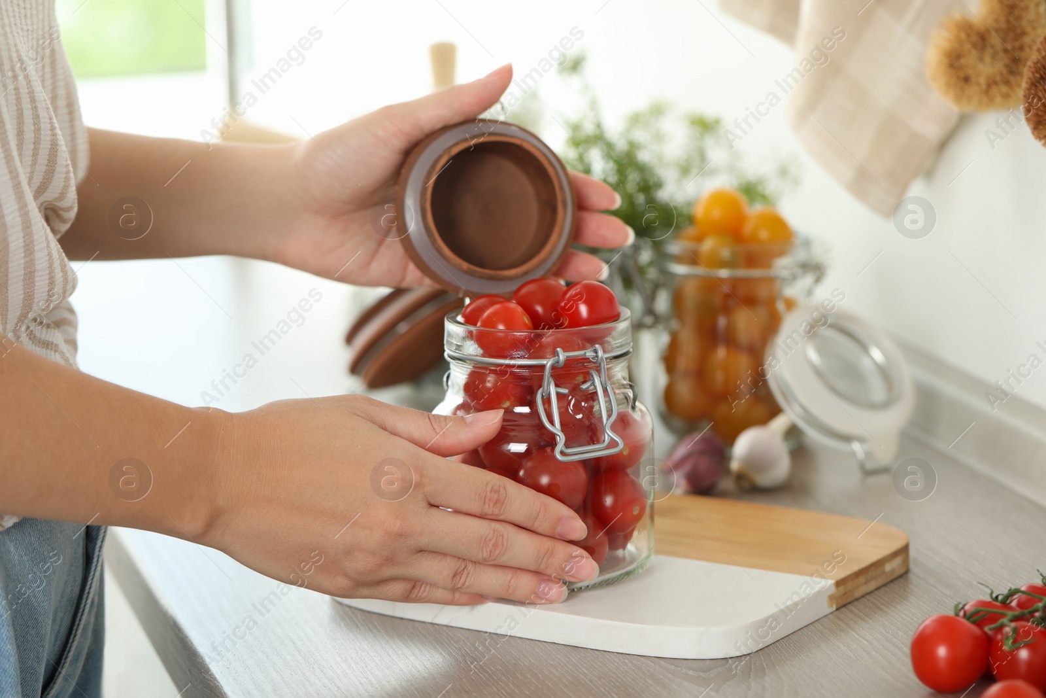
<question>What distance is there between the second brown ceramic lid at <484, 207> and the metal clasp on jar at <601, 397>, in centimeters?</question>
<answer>16.4 centimetres</answer>
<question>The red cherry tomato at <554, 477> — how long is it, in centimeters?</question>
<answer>3.1 centimetres</answer>
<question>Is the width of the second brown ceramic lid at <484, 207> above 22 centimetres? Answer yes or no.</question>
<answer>No</answer>
